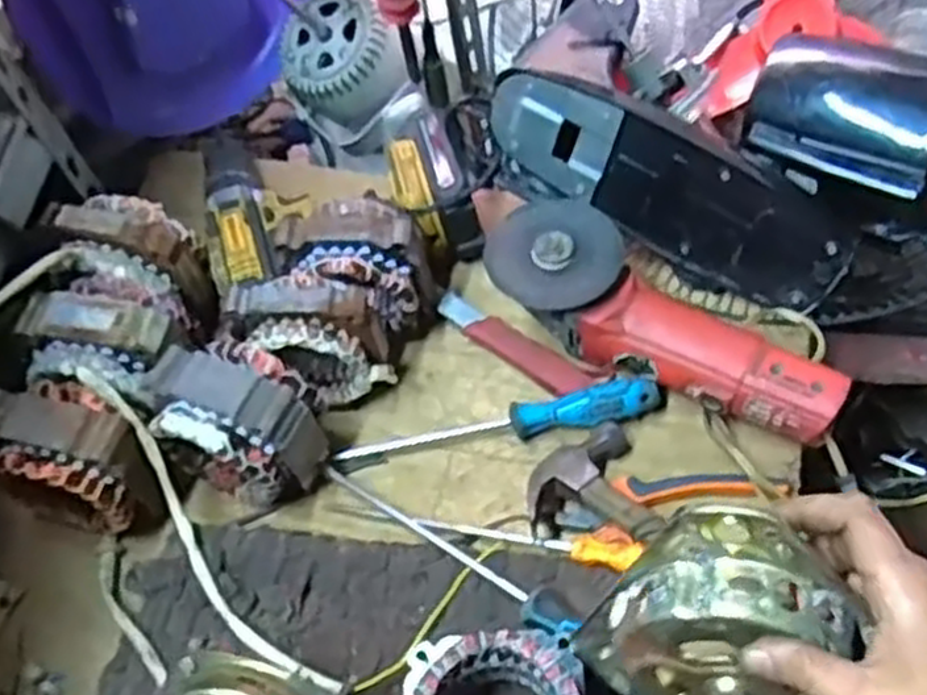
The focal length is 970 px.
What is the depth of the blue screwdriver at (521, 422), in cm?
74.7
